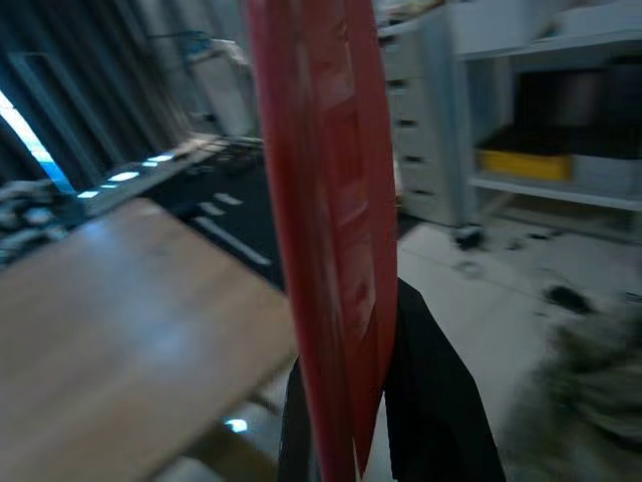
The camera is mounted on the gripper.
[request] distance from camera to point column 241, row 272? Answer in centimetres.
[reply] The camera is 43.6 cm from point column 241, row 272.
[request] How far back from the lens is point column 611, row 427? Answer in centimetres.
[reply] Maybe 40.3 cm.
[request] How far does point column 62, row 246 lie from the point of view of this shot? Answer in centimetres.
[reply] 79.8 cm, roughly.
